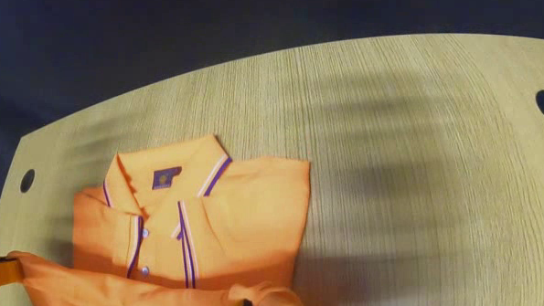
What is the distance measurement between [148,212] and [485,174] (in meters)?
0.34

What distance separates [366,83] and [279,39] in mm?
125

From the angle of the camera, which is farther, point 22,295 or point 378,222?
point 22,295

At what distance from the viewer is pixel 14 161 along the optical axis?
0.46 m

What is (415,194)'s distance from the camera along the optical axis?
226 mm

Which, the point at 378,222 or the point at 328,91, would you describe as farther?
the point at 328,91

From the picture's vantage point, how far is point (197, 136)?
331mm

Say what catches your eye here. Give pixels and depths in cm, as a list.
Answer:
- table (468, 230): 19.5 cm
- orange polo shirt (186, 222): 25.4 cm

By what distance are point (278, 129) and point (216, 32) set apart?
158 mm

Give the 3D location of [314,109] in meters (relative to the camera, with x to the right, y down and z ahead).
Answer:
(0.046, -0.053, 0.305)

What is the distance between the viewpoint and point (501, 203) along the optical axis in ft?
0.64

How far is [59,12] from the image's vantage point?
23.6 centimetres

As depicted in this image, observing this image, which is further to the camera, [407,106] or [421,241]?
[407,106]

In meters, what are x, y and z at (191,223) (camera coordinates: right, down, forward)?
(-0.073, 0.072, 0.253)

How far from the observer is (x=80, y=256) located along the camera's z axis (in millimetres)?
276

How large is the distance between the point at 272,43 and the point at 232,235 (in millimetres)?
266

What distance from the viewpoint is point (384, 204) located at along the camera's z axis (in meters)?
0.23

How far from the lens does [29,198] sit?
0.37m
